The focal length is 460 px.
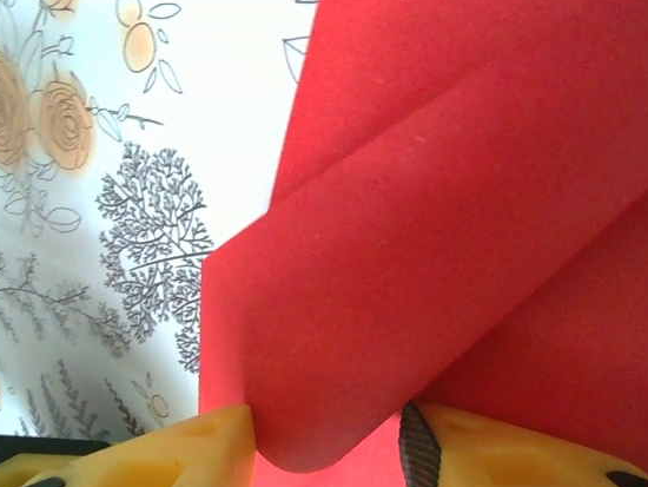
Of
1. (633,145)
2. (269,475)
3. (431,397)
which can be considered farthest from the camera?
(269,475)

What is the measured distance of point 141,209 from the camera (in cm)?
12.7

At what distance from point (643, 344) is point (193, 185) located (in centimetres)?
9.7

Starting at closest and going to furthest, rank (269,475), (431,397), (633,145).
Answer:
(633,145)
(431,397)
(269,475)

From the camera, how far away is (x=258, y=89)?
9.8 centimetres

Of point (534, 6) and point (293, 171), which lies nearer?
point (534, 6)

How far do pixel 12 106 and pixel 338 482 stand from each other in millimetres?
156

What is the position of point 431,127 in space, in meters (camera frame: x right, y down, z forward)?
(0.017, -0.018, 0.072)

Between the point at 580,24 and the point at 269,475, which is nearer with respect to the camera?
the point at 580,24

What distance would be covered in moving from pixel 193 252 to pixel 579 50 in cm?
9.4

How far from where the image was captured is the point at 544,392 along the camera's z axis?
0.247 feet

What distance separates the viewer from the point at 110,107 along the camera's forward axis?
0.13 meters

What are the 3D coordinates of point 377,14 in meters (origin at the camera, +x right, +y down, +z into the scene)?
(0.009, -0.040, 0.081)

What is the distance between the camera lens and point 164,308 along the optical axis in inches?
5.12

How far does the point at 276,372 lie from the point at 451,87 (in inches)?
2.39

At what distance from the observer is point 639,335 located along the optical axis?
0.220 feet

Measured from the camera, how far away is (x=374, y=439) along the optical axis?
0.317 feet

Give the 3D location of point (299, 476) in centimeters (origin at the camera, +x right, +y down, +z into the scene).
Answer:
(-0.6, 5.6, 10.9)

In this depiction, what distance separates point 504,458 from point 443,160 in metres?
0.05

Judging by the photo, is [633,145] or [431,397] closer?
[633,145]

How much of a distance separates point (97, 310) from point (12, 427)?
11.1 cm

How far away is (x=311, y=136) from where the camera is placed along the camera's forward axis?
0.305 ft

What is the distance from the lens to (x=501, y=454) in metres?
0.07
